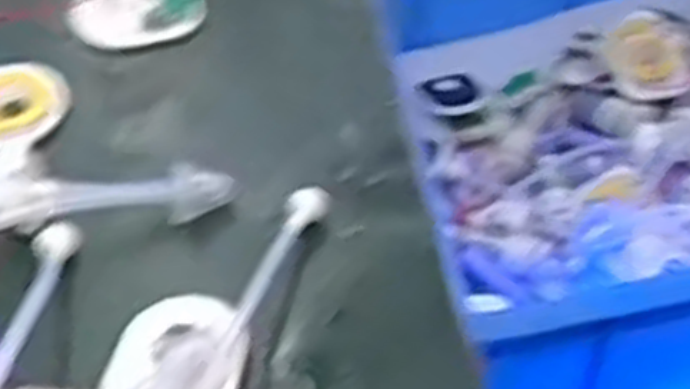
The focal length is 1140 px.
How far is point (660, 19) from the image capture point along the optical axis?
0.874 meters

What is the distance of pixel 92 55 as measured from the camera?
544mm

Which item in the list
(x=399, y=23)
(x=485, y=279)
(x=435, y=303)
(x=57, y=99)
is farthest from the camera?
(x=399, y=23)

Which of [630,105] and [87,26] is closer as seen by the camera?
[87,26]

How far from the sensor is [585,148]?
31.06 inches

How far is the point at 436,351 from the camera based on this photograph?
0.456m

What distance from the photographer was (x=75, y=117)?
52.6 cm

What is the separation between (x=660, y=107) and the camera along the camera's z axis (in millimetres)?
806

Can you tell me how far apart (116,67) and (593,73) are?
0.433 meters

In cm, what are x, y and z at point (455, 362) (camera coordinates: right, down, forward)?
(4.4, 6.7, 45.6)

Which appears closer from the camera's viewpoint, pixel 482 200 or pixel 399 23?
pixel 482 200

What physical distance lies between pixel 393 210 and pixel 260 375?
0.093 metres

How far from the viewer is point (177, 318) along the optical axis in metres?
0.451

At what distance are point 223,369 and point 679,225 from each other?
0.378 meters

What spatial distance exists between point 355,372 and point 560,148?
408 mm

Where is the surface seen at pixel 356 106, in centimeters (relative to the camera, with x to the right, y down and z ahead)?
(0.5, -4.1, 53.2)

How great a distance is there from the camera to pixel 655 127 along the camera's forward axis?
29.77 inches

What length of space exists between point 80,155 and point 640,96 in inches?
17.70

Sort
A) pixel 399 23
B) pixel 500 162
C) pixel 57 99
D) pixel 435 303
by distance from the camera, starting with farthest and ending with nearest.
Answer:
pixel 399 23 > pixel 500 162 > pixel 57 99 > pixel 435 303

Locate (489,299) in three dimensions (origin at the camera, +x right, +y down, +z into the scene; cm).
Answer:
(9.4, 6.8, 74.0)

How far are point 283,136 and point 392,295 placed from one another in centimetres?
10.0

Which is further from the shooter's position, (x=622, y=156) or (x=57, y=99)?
(x=622, y=156)

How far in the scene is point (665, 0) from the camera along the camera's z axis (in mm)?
894
